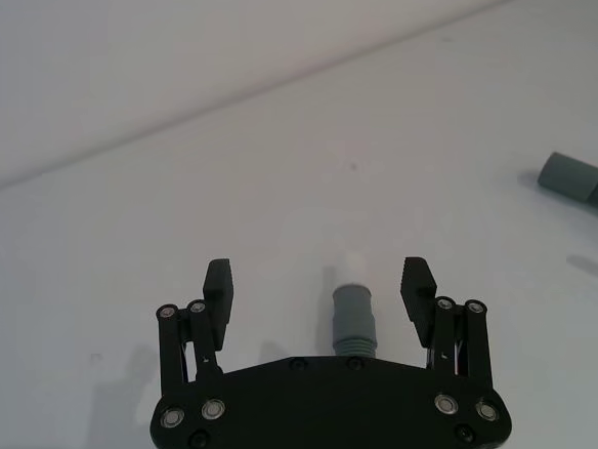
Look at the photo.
Q: Is pixel column 593, row 137 farther from the camera than pixel column 409, row 421, or is it the other way around?
A: pixel column 593, row 137
Q: In this picture, how far from the camera is pixel column 411, row 21, in cm? Number only.
A: 53.2
Q: I'd like the distance from the camera to pixel column 585, row 104. [cm] Number only.
A: 47.3
Q: How far is pixel column 593, row 137 located from pixel column 38, row 412, in cm? Number only.
A: 54.9
Q: Tell me: pixel column 38, row 412 or pixel column 272, row 128, which is nearer the camera?
A: pixel column 38, row 412
Q: Tell me if pixel column 22, row 188 is beyond 80 centimeters from the camera.
A: no
